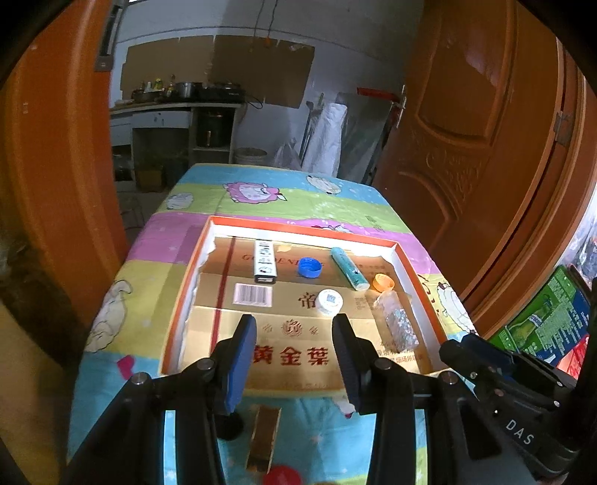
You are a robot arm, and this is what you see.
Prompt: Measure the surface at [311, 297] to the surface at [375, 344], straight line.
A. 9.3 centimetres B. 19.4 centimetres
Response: A

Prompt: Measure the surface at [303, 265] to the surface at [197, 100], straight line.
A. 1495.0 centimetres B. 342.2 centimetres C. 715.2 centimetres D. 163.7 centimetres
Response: D

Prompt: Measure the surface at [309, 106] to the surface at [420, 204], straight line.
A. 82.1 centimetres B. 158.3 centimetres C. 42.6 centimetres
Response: B

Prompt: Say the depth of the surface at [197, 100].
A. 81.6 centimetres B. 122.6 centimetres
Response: B

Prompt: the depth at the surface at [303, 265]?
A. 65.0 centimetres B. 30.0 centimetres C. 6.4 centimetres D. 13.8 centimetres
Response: B

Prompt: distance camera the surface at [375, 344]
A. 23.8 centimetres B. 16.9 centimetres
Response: A

